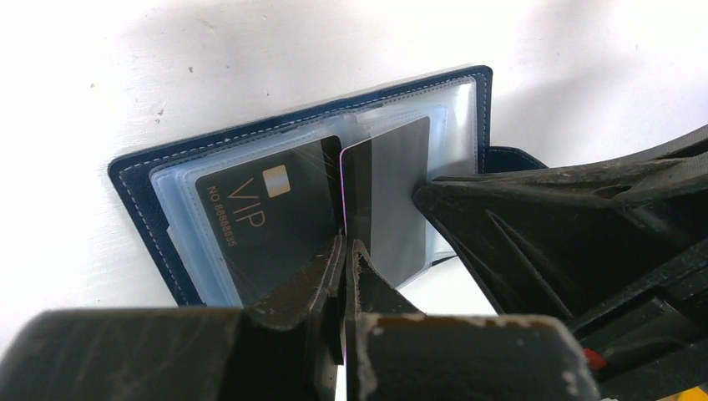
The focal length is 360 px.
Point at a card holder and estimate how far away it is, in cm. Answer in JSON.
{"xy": [155, 175], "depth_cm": 11.9}
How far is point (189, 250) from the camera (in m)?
0.132
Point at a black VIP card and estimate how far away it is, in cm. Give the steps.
Location: (271, 198)
Endpoints: (218, 243), (340, 198)
Span in the image = √((340 - 218)² + (243 - 198)²) = 130 px
Real span ≈ 5.0 cm
Distance = focal length × real span / span in the image = 360 × 5.0 / 130 = 13.8 cm
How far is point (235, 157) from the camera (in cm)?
12.4
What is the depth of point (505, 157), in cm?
18.4
